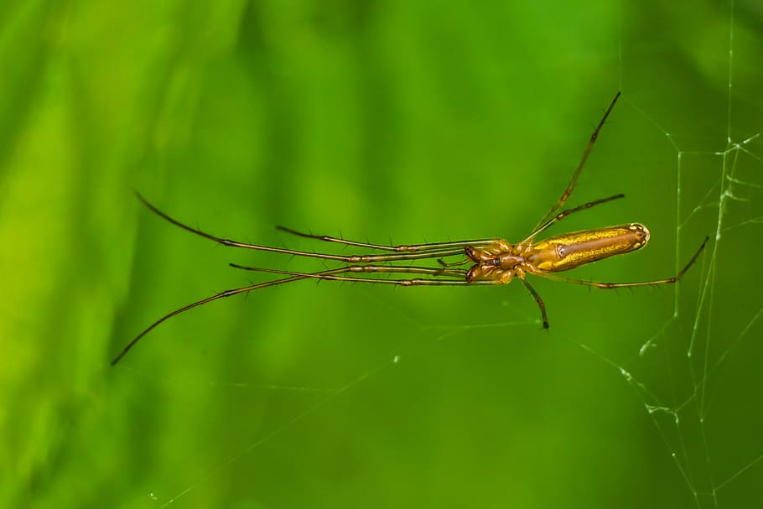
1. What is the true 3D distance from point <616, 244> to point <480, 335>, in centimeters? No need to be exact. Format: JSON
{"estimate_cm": 1}
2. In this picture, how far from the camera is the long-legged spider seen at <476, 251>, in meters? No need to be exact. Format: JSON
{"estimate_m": 0.06}
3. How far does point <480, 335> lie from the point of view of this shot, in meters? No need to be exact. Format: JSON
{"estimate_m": 0.06}
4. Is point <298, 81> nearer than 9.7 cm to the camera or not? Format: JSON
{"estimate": true}
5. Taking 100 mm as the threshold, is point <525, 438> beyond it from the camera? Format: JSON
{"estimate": false}
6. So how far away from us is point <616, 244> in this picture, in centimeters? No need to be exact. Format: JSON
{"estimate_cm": 5}
